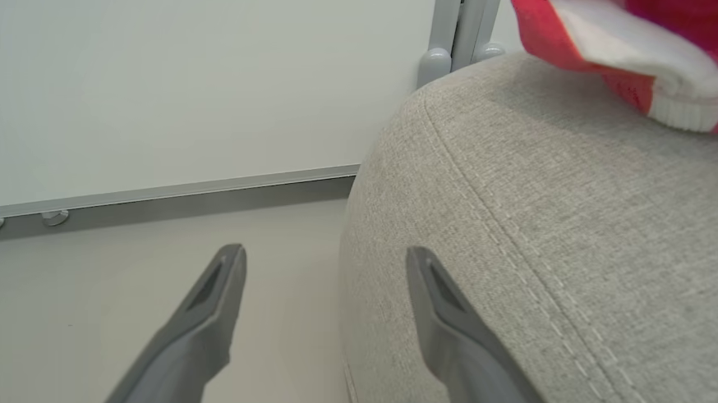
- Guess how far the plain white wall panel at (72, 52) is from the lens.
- About 40.2 cm.
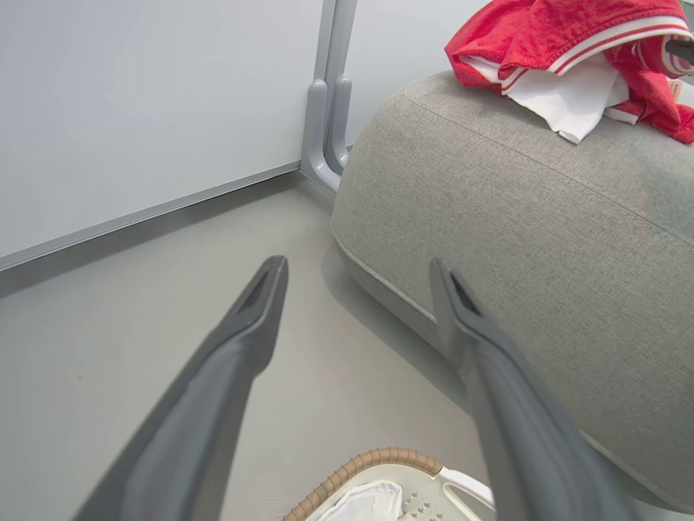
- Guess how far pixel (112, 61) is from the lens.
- About 37.8 cm.
